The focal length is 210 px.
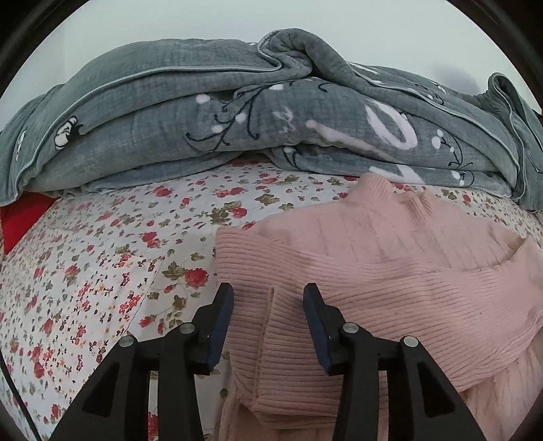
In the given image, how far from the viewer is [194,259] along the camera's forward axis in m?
0.176

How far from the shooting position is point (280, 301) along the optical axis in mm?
123

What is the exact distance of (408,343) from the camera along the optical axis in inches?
2.42

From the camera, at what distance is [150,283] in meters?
0.150

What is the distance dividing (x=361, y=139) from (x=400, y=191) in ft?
0.299

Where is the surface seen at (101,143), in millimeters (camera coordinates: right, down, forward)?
(-258, -144, 222)

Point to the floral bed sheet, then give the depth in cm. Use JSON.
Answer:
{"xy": [101, 271], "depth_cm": 15.9}

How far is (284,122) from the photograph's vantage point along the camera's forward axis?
0.773 feet

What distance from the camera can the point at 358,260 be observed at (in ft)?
0.512

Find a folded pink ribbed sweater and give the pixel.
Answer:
(391, 281)

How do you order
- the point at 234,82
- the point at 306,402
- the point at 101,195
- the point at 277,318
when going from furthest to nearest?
the point at 101,195 > the point at 234,82 > the point at 277,318 > the point at 306,402

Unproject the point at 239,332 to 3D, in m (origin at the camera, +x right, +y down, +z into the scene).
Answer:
(-0.017, 0.058, 0.115)

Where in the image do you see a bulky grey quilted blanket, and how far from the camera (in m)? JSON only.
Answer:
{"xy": [254, 118], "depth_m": 0.238}

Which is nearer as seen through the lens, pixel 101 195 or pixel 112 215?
pixel 112 215

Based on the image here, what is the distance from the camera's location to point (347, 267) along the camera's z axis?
14.8 centimetres

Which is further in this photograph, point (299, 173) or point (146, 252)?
point (299, 173)

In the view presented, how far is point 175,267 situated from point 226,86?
0.243 metres

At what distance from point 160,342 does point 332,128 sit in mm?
276

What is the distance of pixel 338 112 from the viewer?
22.2cm

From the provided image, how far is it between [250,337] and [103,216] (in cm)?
28.7
